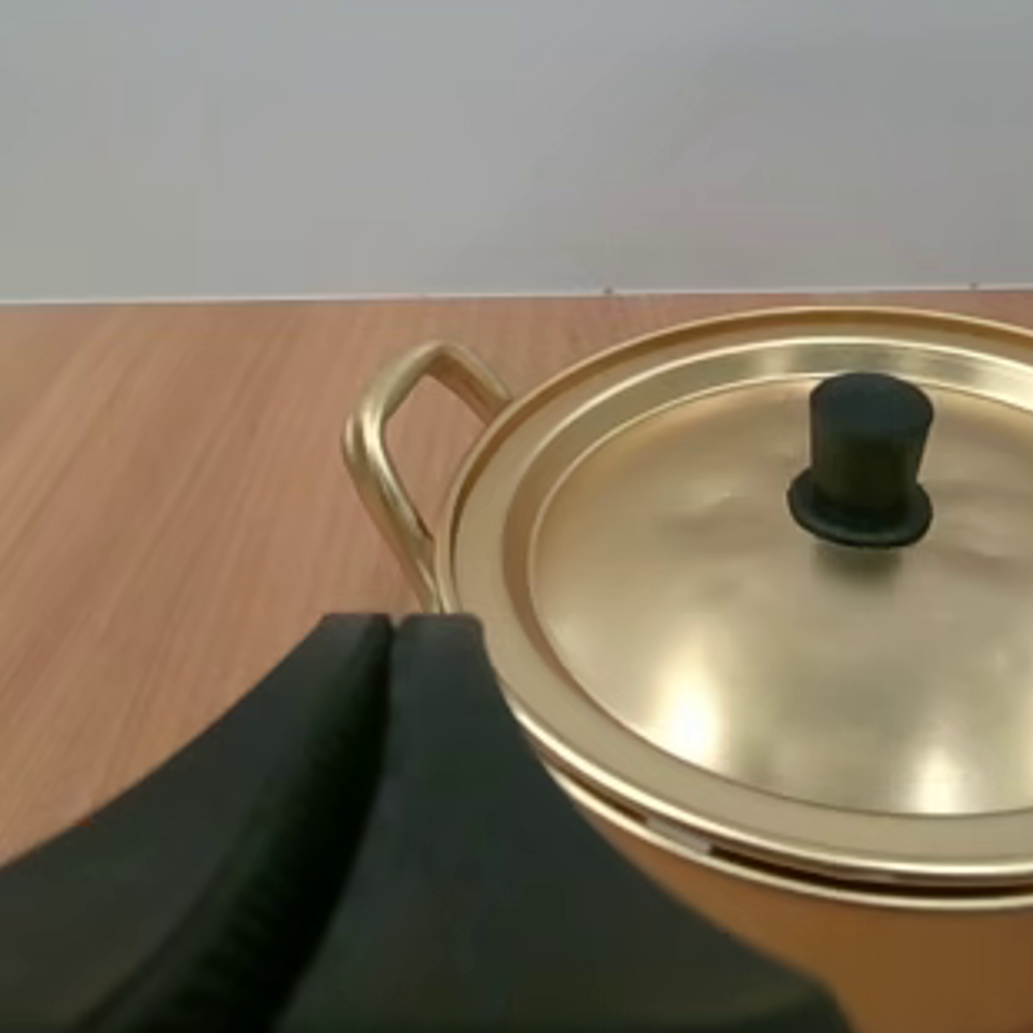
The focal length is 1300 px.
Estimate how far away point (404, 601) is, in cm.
34.7
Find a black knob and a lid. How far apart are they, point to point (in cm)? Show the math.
Black knob: at (861, 498), depth ≈ 23.7 cm
Lid: at (868, 594), depth ≈ 22.7 cm
Difference across the image ≈ 1.6 cm
Depth difference = 23.7 - 22.7 = 1.0 cm
Straight-line distance = √(difference across the image² + depth difference²) = √(1.6² + 1.0²) = 1.9 cm
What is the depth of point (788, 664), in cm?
21.7
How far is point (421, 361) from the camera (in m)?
0.285
